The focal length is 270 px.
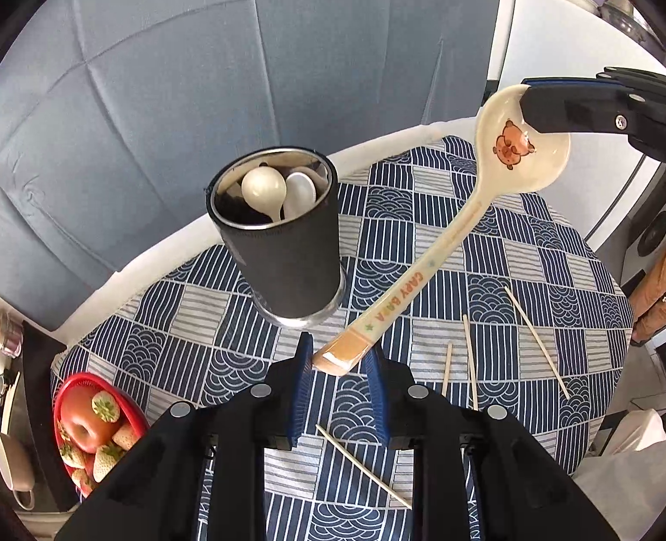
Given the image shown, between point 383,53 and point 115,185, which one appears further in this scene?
point 383,53

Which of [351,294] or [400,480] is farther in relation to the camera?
[351,294]

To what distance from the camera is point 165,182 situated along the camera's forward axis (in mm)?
307

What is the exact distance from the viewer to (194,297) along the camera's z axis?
32.0 cm

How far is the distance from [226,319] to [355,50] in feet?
1.413

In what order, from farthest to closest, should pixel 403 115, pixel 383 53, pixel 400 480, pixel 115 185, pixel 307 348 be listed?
pixel 403 115
pixel 383 53
pixel 115 185
pixel 400 480
pixel 307 348

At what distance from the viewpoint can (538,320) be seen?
285 mm

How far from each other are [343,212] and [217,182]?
0.729 ft

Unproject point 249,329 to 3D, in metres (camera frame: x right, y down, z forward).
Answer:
(-0.098, 0.069, 0.299)

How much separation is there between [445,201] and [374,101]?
0.722 ft

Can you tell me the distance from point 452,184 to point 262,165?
34.3cm

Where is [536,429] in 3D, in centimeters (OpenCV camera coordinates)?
(24.9, 19.4, 20.8)

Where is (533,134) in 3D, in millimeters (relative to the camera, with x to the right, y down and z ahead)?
(78, -54, 72)

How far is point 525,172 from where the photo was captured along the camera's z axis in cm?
8.7

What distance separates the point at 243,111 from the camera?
11.81 inches

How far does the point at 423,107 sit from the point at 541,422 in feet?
2.006

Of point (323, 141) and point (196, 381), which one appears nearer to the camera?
point (196, 381)

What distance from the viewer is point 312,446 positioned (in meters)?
0.228

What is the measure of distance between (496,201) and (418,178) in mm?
152

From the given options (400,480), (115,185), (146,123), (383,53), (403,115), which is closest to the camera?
(400,480)

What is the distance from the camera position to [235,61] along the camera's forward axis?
0.236 meters

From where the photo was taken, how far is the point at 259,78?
27.4 centimetres

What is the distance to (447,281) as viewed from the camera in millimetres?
323
